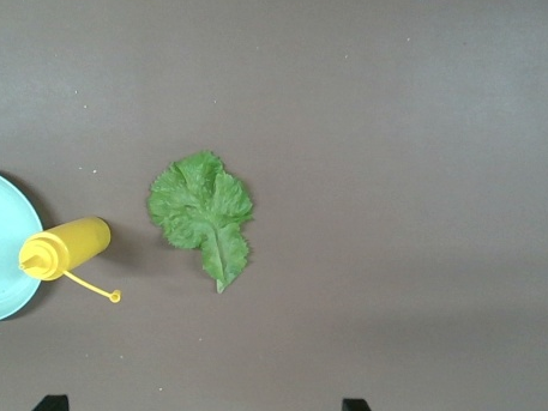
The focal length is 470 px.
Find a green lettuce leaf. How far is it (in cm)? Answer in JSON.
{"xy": [198, 203], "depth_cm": 55.7}
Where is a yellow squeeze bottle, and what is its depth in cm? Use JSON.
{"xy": [58, 249], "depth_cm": 43.5}
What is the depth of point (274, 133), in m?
0.552
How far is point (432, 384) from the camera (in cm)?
60.0
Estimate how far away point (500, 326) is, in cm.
58.4
